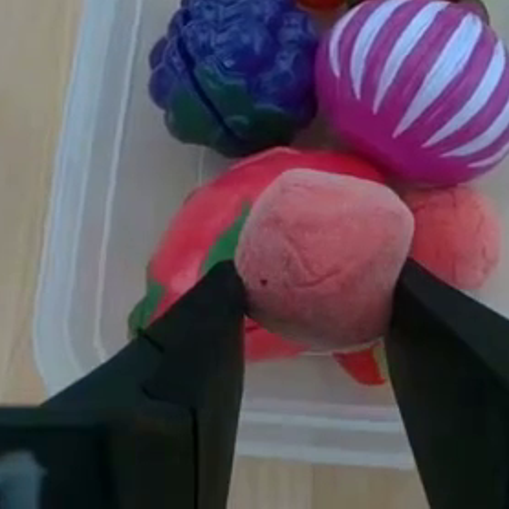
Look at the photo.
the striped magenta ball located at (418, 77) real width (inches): 2.1
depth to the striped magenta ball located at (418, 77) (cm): 13.7
